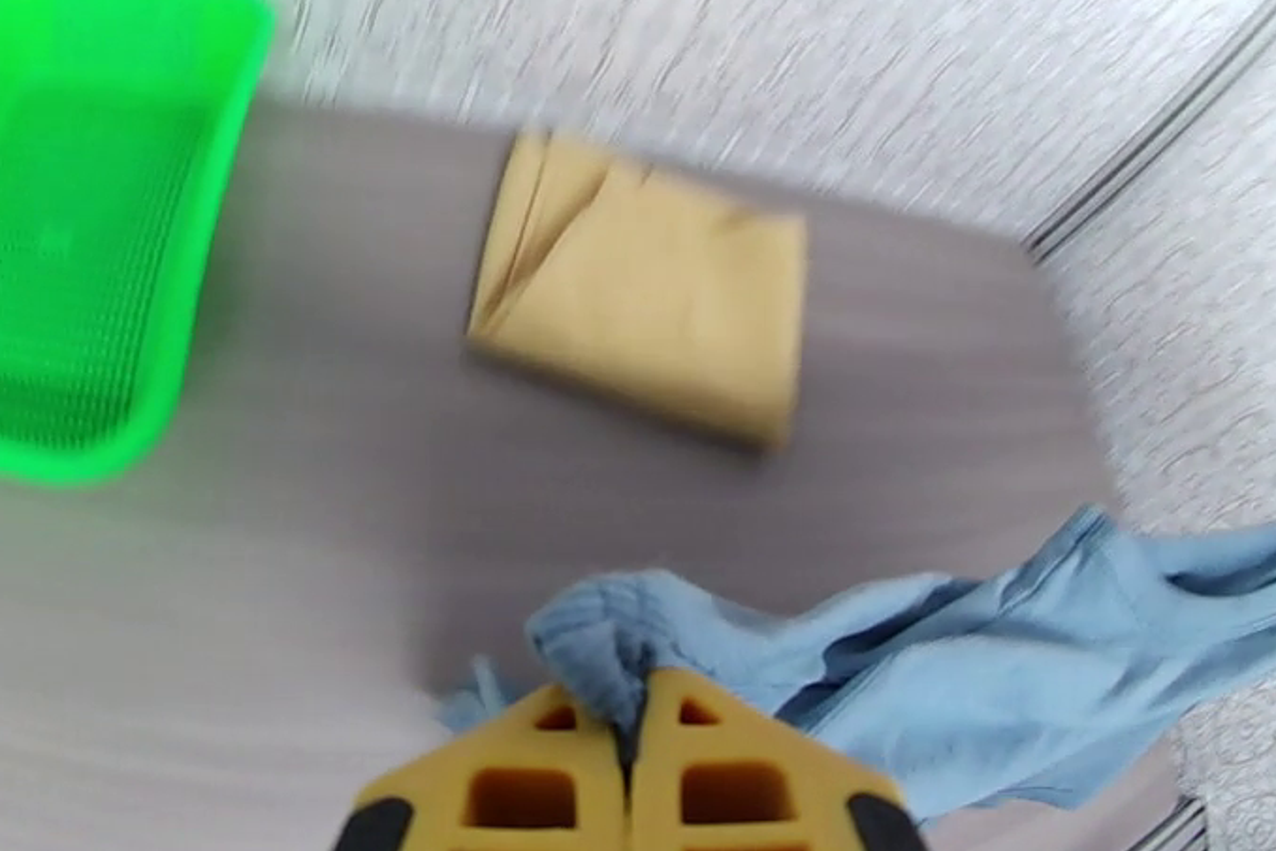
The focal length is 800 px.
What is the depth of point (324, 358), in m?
0.49
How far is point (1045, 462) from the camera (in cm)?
72.5
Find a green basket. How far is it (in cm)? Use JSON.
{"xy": [19, 245], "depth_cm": 42.1}
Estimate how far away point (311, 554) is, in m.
0.42
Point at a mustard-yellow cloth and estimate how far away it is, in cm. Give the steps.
Location: (635, 285)
Opposite edges: (489, 231), (798, 340)
Size in pixels = sqrt((798 - 489)^2 + (340 - 231)^2) = 328 px
Real size: about 24.6 cm
Distance from the camera = focal length * real size / size in pixels = 800 * 24.6 / 328 = 60.0 cm
